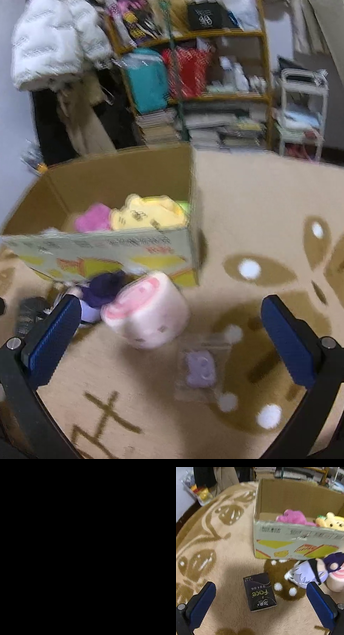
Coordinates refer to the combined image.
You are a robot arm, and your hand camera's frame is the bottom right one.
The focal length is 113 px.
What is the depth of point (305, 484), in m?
0.214
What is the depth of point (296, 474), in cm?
85.8
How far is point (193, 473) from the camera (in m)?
0.696
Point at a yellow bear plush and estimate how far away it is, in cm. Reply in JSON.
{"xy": [338, 522], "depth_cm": 19.9}
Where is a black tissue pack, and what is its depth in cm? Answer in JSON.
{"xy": [259, 594], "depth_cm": 18.2}
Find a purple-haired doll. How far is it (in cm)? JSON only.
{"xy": [315, 572], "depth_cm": 16.7}
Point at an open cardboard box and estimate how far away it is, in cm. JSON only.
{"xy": [310, 541], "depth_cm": 17.1}
